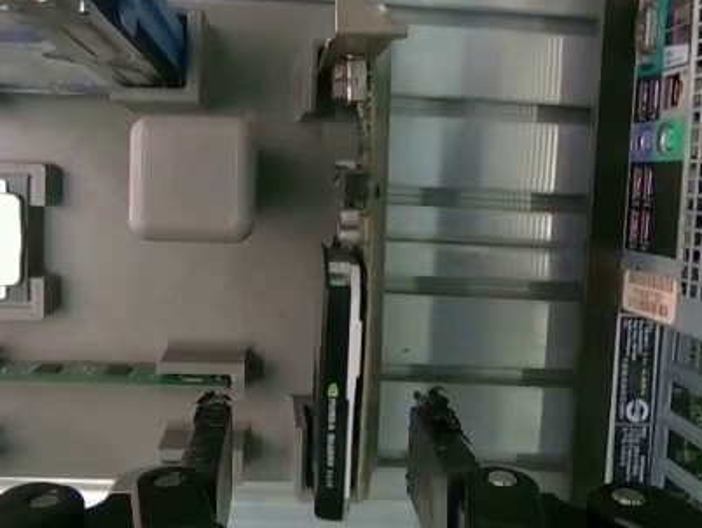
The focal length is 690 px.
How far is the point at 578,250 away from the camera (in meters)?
0.317

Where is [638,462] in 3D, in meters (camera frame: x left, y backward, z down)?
(-0.123, -0.314, 0.085)

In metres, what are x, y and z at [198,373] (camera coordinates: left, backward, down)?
(0.062, -0.277, 0.044)

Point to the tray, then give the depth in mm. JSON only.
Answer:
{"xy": [84, 284], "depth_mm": 289}

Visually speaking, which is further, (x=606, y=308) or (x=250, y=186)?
(x=606, y=308)

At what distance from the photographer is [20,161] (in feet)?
0.915

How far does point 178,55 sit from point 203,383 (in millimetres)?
129

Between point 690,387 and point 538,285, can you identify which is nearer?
point 690,387

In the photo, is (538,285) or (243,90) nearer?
(243,90)

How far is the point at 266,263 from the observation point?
0.979ft

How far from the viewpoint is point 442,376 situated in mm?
318

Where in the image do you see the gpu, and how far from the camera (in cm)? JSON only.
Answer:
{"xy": [350, 294], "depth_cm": 22.7}

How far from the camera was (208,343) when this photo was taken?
0.982 feet

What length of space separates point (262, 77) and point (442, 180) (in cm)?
9.1

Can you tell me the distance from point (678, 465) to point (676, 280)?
82 millimetres

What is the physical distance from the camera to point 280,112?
292mm

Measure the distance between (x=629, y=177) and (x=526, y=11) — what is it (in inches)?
3.33

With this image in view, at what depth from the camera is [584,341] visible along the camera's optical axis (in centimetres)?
30.9

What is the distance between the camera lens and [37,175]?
0.890 feet
